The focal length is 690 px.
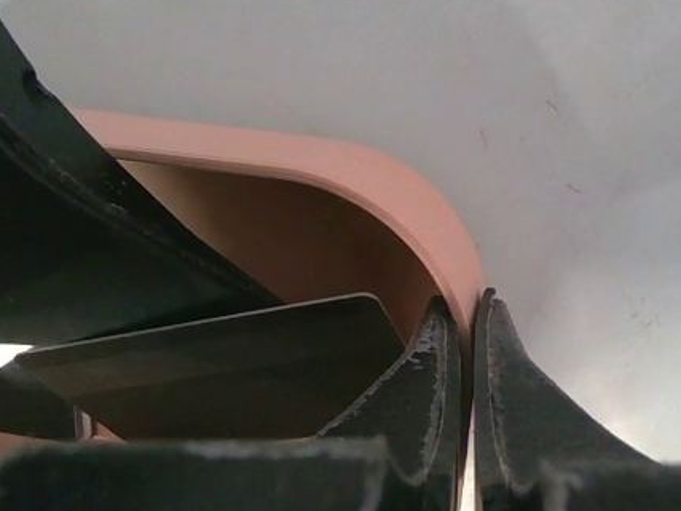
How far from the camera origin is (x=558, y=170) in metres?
0.15

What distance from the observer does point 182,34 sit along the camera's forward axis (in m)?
0.18

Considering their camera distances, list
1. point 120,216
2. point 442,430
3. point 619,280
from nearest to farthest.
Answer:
point 442,430, point 120,216, point 619,280

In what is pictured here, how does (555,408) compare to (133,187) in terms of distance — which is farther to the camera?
(133,187)

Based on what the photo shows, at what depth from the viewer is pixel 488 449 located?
7.4 centimetres

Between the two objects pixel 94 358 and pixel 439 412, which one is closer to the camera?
pixel 439 412

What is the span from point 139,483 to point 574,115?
133mm

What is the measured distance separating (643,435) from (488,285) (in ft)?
0.18

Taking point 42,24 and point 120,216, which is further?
point 42,24

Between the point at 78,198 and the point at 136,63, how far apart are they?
0.07 meters

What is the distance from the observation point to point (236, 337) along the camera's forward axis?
0.515 ft

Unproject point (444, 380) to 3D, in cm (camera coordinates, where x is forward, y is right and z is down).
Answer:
(9.7, 1.5, 1.8)

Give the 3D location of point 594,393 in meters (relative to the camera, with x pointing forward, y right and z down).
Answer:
(0.162, 0.062, 0.034)

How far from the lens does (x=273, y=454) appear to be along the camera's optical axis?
3.5 centimetres

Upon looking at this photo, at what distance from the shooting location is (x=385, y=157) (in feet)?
0.54

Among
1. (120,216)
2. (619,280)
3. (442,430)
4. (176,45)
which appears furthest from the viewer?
(176,45)

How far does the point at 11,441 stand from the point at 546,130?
16.5cm

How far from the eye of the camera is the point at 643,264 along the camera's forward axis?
0.15 metres

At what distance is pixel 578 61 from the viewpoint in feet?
0.47

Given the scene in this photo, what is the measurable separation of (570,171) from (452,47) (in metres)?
0.04

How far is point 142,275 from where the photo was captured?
14.0cm

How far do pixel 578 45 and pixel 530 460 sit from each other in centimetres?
10.4

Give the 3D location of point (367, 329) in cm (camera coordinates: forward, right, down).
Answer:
(15.2, 0.7, 1.6)
